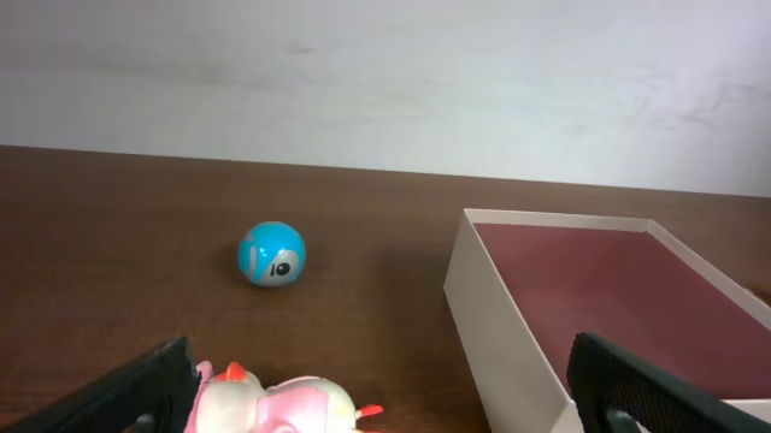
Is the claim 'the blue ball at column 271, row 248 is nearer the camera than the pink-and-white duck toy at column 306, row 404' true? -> No.
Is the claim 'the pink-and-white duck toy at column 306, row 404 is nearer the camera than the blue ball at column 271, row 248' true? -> Yes.
